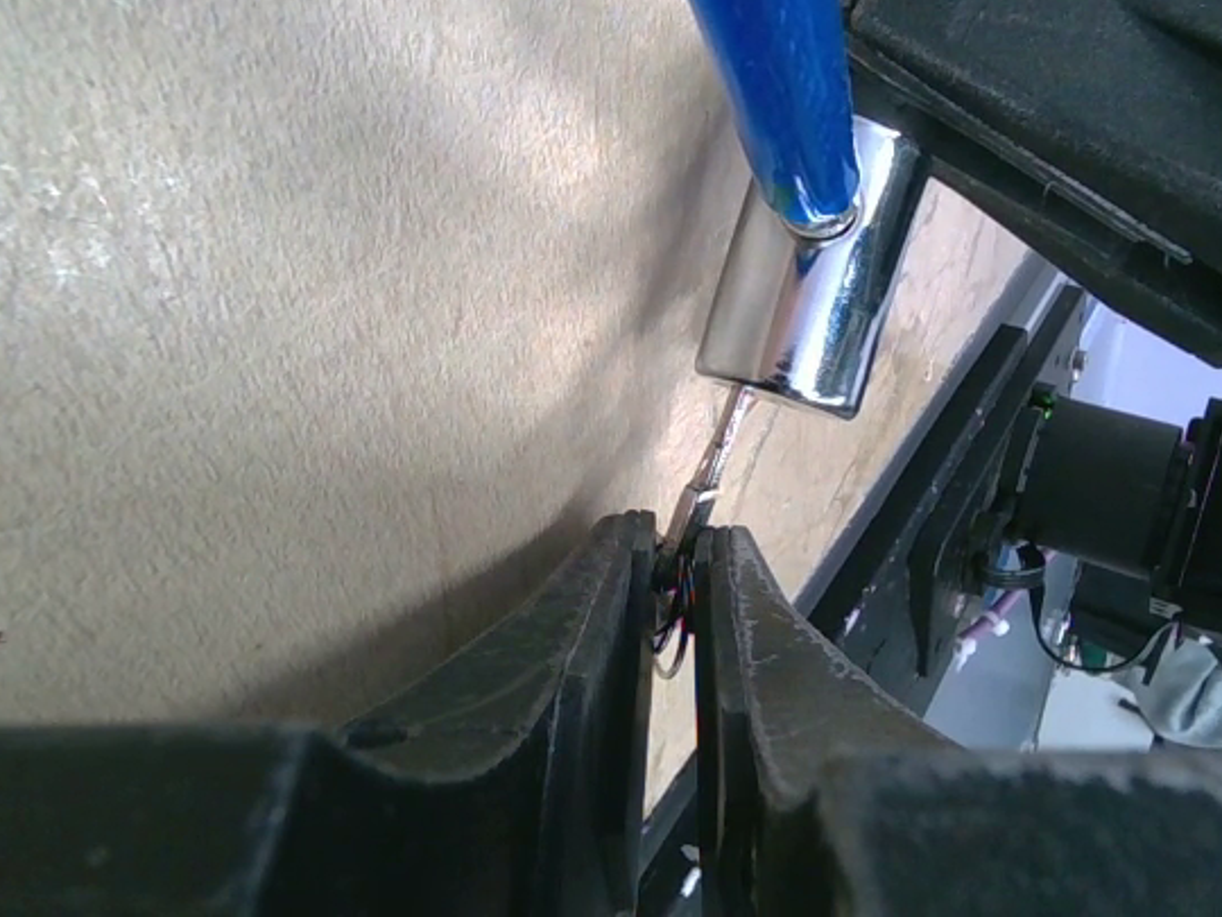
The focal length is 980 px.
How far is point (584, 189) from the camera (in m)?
0.13
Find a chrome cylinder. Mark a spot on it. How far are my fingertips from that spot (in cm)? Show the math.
Where the fingertips would meet: pixel (677, 540), depth ≈ 14.8 cm
Chrome cylinder: pixel (802, 295), depth ≈ 13.0 cm
Ahead = object depth − fingertip depth = 13.0 − 14.8 = -1.8 cm
Right of the fingertips ≈ 1.8 cm
Down from the fingertips ≈ -3.5 cm
Distance = √(ahead² + right² + down²) = √((-1.8)² + 1.8² + (-3.5)²) = 4.3 cm
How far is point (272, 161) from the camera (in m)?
0.09
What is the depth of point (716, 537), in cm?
13.1
